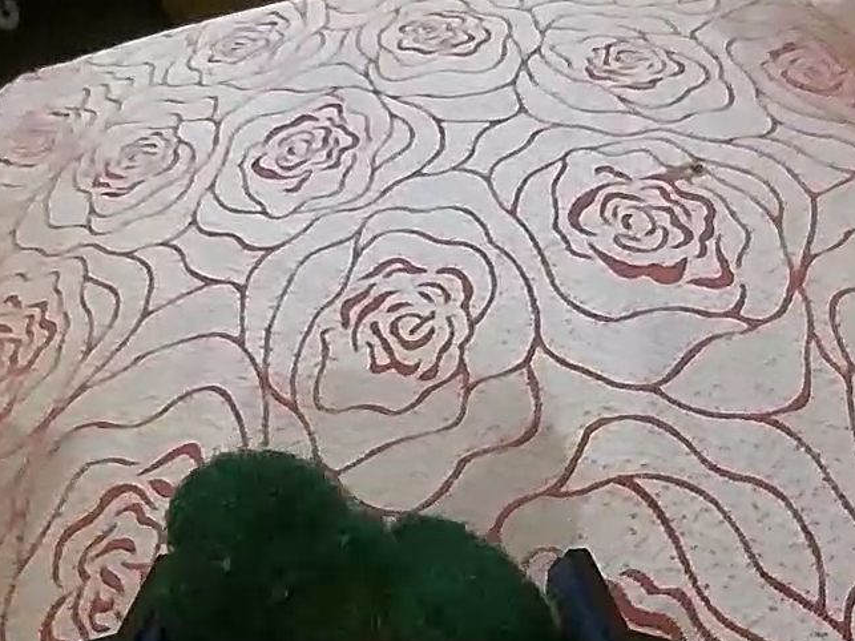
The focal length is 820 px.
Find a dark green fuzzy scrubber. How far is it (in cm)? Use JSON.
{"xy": [353, 632], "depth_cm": 10.7}
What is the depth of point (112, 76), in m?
0.526
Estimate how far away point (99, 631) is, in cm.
20.7
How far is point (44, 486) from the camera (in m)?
0.251
